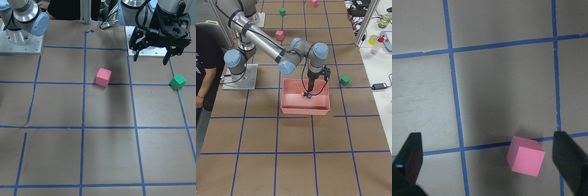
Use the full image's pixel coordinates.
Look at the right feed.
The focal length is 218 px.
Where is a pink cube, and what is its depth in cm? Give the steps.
Location: (526, 155)
Opposite edges: (507, 152), (542, 160)
Size in pixels = √((542 − 507)² + (160 − 152)²) = 36 px
True size ≈ 8.2 cm
Distance = focal length × true size / size in pixels = 218 × 8.2 / 36 = 49.7 cm
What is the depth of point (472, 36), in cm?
49.0
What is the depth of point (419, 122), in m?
0.515
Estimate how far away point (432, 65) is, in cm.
49.7
